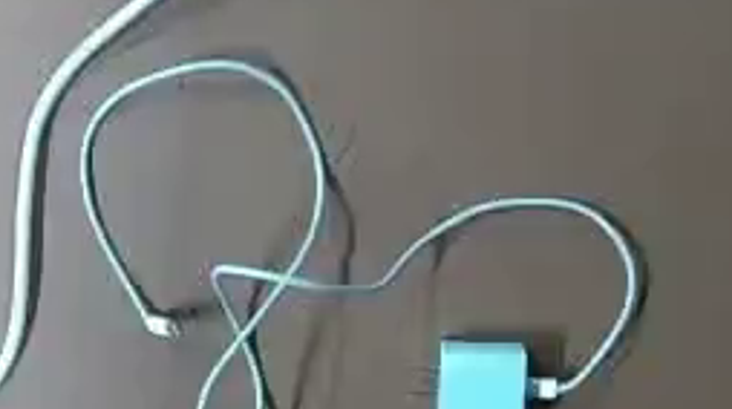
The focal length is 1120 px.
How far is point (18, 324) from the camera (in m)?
0.58
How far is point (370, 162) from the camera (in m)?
0.55
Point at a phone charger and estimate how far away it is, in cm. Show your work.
Pixel: (482, 390)
Opposite edges: (436, 385), (531, 385)
Apparent size = 531 - 436 = 95 px
Actual size ≈ 4.7 cm
Depth = focal length · actual size / apparent size = 1120 · 4.7 / 95 = 55.4 cm
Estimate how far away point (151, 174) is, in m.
0.56
